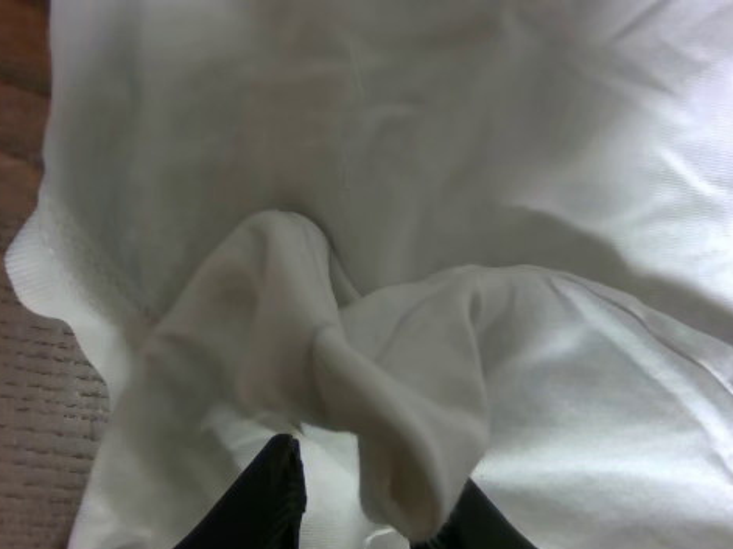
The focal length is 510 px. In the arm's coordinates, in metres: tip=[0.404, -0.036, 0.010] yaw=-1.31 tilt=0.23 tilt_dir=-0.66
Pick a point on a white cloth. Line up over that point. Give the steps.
White cloth: pixel (455, 126)
Going straight down, the gripper lands at: (344, 440)
Gap right in the image ≈ 0.025 m
Gap up in the image ≈ 0.060 m
Image right, in the arm's axes = (cos(yaw), sin(yaw)) = (cos(-1.31), sin(-1.31)) = (0.258, -0.966)
Image up, in the arm's axes = (-sin(yaw), cos(yaw)) = (0.966, 0.258)
Move = gap right × image right + gap up × image up = 0.025 × (0.258, -0.966) + 0.060 × (0.966, 0.258) = (0.064, -0.009) m
Target = tip + move = (0.404, -0.036) + (0.064, -0.009) = (0.468, -0.045) m
Length of the move = √(0.064² + (-0.009)²) = 0.065 m
Lined up before the move (within 0.02 m)? 0.065 ≥ 0.02, so no
